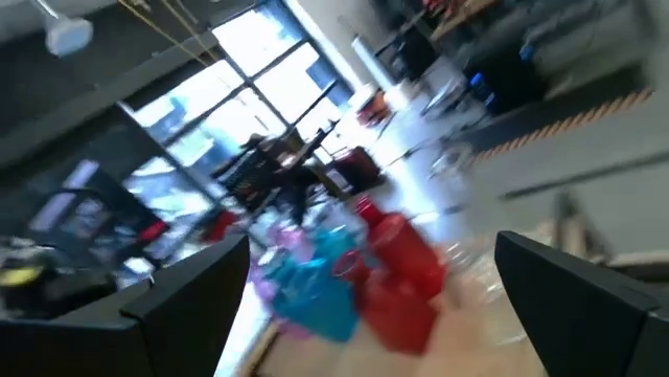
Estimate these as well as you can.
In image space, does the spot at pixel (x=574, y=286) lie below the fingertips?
yes

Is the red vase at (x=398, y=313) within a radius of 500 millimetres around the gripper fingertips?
yes

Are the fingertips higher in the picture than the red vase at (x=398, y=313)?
yes

